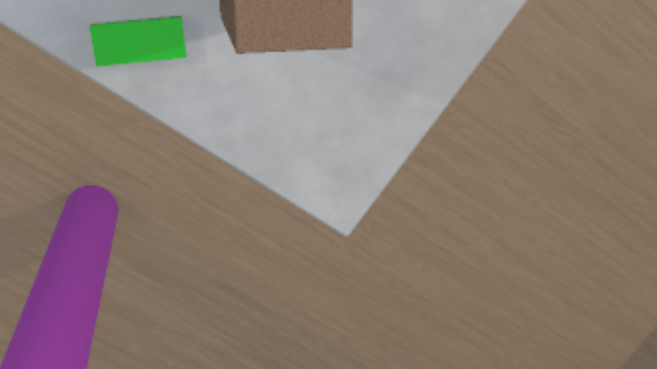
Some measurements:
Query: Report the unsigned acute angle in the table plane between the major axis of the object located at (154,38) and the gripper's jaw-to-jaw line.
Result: approx. 4°
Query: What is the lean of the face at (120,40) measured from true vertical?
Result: approx. 90°
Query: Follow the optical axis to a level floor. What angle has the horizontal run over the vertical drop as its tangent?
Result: approx. 23°
